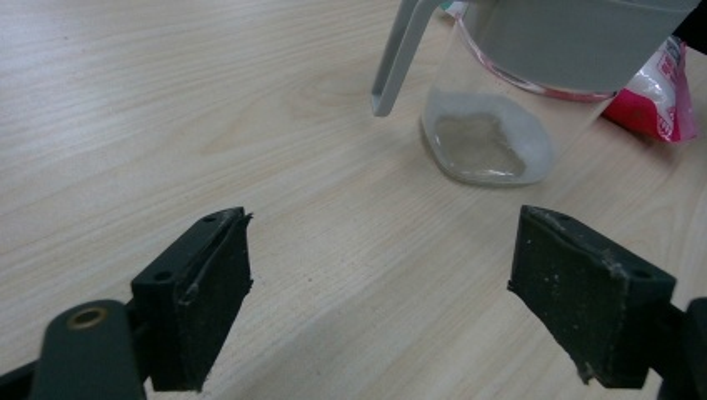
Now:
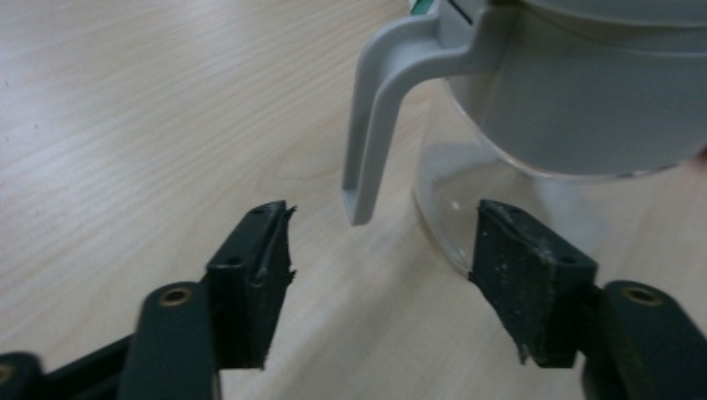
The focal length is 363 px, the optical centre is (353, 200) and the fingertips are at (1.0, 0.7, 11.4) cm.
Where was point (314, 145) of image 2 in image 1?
[347, 75]
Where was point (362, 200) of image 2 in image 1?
[384, 102]
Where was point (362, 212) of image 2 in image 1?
[383, 108]
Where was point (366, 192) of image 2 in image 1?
[388, 96]
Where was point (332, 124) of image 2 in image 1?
[364, 64]
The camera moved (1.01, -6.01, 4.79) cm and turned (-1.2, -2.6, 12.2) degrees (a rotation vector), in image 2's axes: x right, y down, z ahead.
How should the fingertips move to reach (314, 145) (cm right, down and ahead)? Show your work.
In image 1: (347, 75)
Lens distortion: small
Without the rotation = (347, 75) rotated by (1.2, 2.6, -12.2) degrees = (336, 69)
Shift in y = 69 − 145 = -76 px
Pixels from centre = 69 − 200 = -131 px
Depth = (focal length × move down − pixels from centre × move ahead) ÷ shift = (363 × (-6.01) − (-131) × 4.79) ÷ (-76) = (-2181.63 − (-627.49)) ÷ (-76) = -1554.14 ÷ (-76) = 20.4 cm
Right of the camera = (x − centre x) × depth ÷ focal length = (314 − 353) × 20.4 ÷ 363 = -2.2 cm
Down from the camera = (y − centre y) × depth ÷ focal length = (145 − 200) × 20.4 ÷ 363 = -3.1 cm
Offset = (right, down, depth) − fingertips = (-2.2, -3.1, 20.4) − (1.0, 0.7, 11.4) = (-3.2, -3.8, 9.0) cm
Between the fingers? no
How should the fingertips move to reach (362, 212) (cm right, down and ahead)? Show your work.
In image 1: (383, 108)
Lens distortion: small
Without the rotation = (383, 108) rotated by (1.2, 2.6, -12.2) degrees = (379, 94)
Shift in y = 94 − 212 = -118 px
Pixels from centre = 94 − 200 = -106 px
Depth = (focal length × move down − pixels from centre × move ahead) ÷ shift = (363 × (-6.01) − (-106) × 4.79) ÷ (-118) = (-2181.63 − (-507.74)) ÷ (-118) = -1673.89 ÷ (-118) = 14.2 cm
Right of the camera = (x − centre x) × depth ÷ focal length = (362 − 353) × 14.2 ÷ 363 = 0.4 cm
Down from the camera = (y − centre y) × depth ÷ focal length = (212 − 200) × 14.2 ÷ 363 = 0.5 cm
Offset = (right, down, depth) − fingertips = (0.4, 0.5, 14.2) − (1.0, 0.7, 11.4) = (-0.6, -0.2, 2.8) cm
Between the fingers? no
